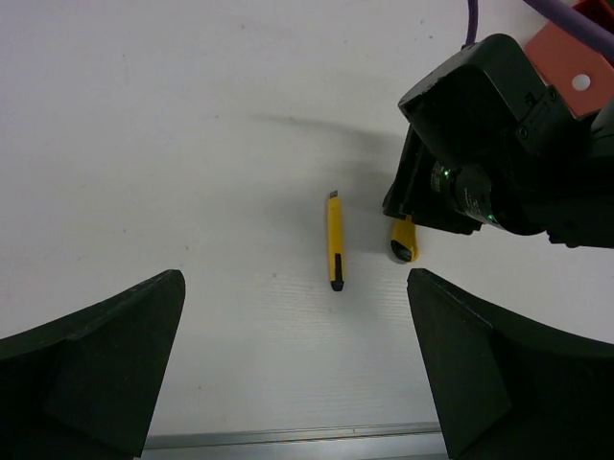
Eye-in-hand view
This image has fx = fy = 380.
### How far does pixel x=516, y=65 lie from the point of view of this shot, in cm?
20.0 centimetres

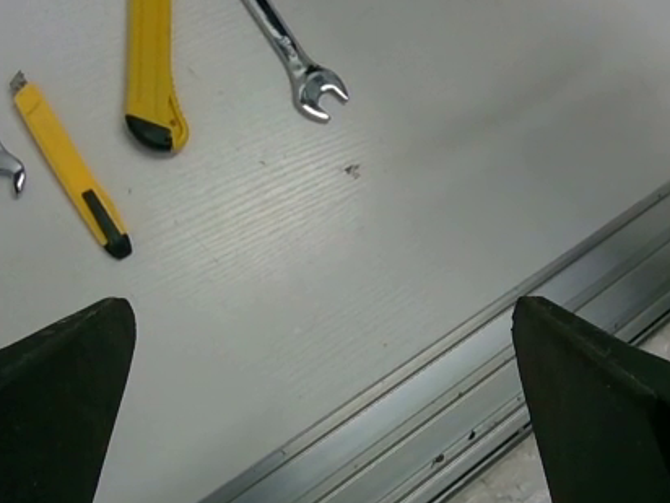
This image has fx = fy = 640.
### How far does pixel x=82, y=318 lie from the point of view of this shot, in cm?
13.0 centimetres

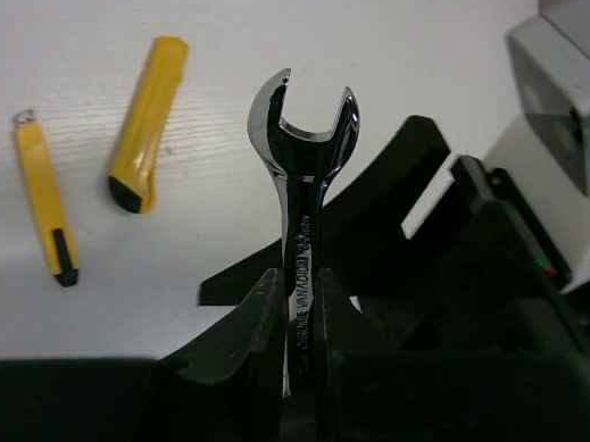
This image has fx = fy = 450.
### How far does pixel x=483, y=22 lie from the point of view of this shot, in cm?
55.1 centimetres

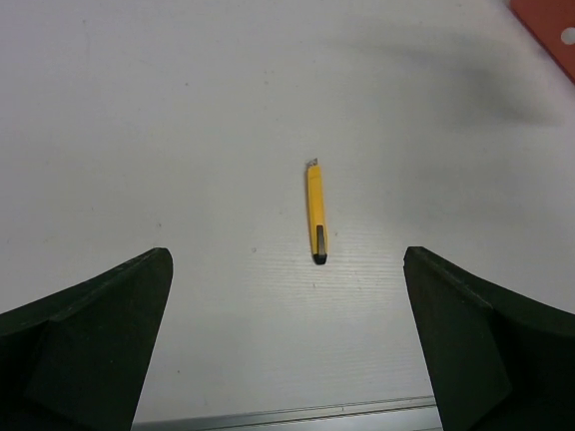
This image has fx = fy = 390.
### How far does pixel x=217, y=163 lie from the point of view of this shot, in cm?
39.0 centimetres

